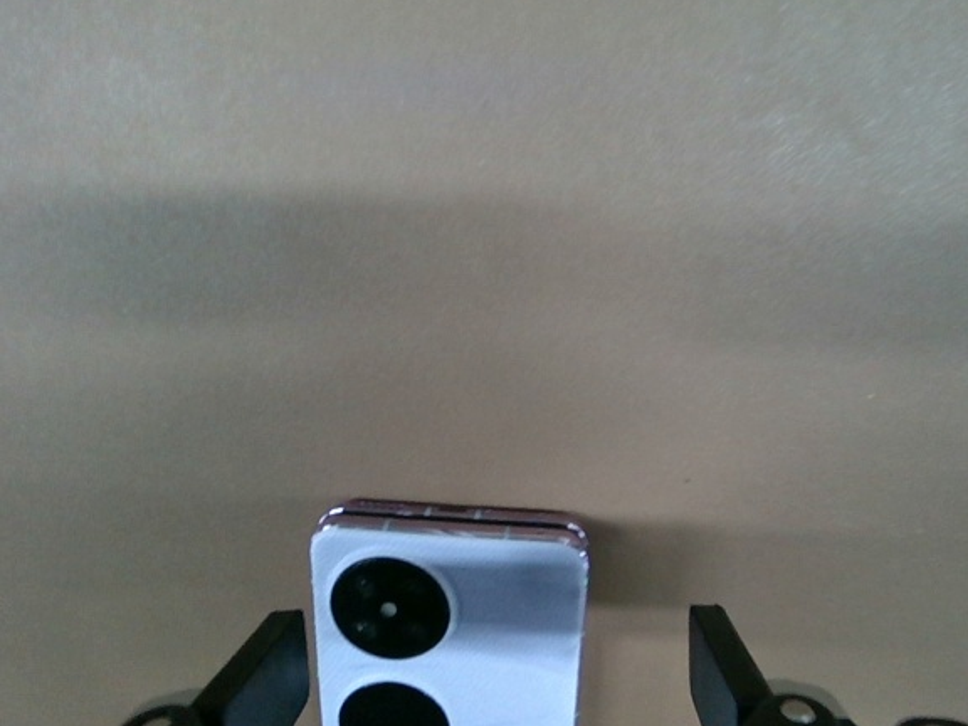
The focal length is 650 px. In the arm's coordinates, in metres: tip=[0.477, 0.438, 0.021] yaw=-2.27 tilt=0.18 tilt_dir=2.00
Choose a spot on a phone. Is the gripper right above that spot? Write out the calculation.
Phone: pixel (451, 656)
Spot straight below the gripper: (501, 605)
Error right in the image ≈ -0.014 m
Error up in the image ≈ -0.016 m
Image right, in the arm's axes = (cos(yaw), sin(yaw)) = (cos(-2.27), sin(-2.27)) = (-0.644, -0.765)
Image up, in the arm's axes = (-sin(yaw), cos(yaw)) = (0.765, -0.644)
Move = error right × image right + error up × image up = -0.014 × (-0.644, -0.765) + (-0.016) × (0.765, -0.644) = (-0.003, 0.021) m
New position = tip + move = (0.477, 0.438) + (-0.003, 0.021) = (0.474, 0.459) m
Length of the move = √((-0.003)² + 0.021²) = 0.021 m
Lined up (within 0.02 m)? 0.021 ≥ 0.02, so no
